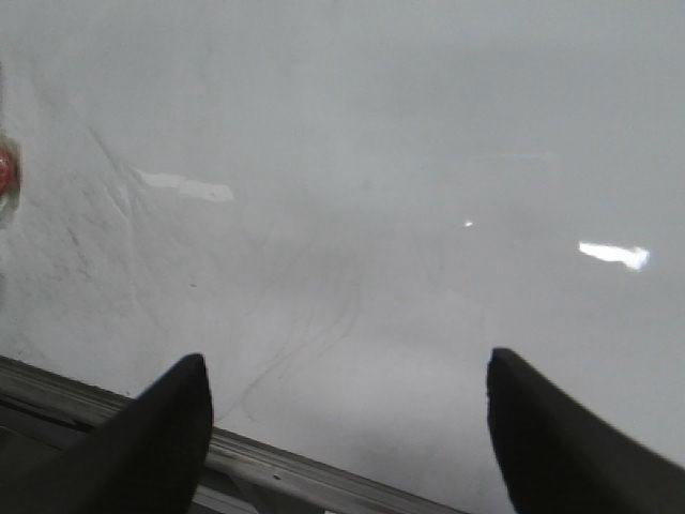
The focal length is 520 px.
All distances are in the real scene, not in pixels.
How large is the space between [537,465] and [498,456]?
20 mm

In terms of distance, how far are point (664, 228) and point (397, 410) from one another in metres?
0.132

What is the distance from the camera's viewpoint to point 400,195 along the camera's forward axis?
22.5cm

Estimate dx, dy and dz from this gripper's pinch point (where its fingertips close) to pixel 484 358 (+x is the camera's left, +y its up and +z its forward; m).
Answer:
(-0.058, -0.016, 0.106)

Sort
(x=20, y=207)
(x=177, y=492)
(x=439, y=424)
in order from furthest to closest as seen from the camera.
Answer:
(x=20, y=207) > (x=439, y=424) > (x=177, y=492)

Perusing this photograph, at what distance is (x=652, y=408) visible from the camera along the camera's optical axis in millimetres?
207

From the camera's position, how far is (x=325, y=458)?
251 mm

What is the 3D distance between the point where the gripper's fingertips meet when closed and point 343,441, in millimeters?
144

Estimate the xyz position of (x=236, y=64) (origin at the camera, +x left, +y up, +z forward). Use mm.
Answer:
(50, 82, 239)

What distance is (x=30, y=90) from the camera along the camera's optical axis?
0.275 metres

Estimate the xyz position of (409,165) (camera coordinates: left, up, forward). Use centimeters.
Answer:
(-2.7, 3.4, 22.2)

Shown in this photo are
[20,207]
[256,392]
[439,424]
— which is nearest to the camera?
[439,424]

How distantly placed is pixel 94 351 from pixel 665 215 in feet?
0.915

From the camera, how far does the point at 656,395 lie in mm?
206

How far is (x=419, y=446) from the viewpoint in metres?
0.237

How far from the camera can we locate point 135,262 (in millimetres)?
270

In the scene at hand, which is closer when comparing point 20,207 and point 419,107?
point 419,107

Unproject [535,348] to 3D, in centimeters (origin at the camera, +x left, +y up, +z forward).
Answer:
(-7.8, -4.2, 21.7)

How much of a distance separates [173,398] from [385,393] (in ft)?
0.526

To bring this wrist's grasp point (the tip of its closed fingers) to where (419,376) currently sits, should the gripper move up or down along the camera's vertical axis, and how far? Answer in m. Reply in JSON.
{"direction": "down", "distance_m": 0.026}

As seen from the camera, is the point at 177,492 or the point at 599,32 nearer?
the point at 177,492

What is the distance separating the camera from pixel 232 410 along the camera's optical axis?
0.867ft

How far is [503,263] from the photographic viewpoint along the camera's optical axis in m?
0.216

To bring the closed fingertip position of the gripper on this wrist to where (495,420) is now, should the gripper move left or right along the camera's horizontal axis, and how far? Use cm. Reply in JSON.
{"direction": "right", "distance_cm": 2.8}

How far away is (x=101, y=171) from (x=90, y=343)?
0.093 metres

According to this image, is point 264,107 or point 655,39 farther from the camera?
point 264,107

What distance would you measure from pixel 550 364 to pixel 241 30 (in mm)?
196
